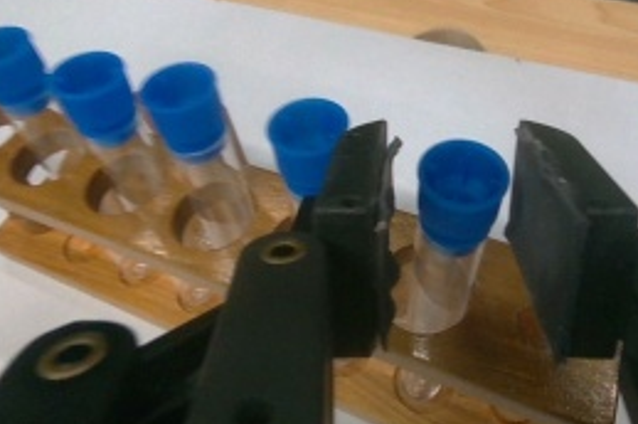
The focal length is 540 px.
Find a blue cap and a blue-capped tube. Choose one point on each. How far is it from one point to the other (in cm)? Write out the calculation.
Blue cap: pixel (461, 171), depth ~ 8.5 cm
Blue-capped tube: pixel (183, 104), depth ~ 11.2 cm
Offset in the image plane ~ 5.6 cm
Depth offset = 11.2 - 8.5 = 2.7 cm
Distance = sqrt(offset in the image plane**2 + depth offset**2) = sqrt(5.6**2 + 2.7**2) = 6.2 cm
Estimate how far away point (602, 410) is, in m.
0.104
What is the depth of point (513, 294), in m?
0.121
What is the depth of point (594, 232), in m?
0.070
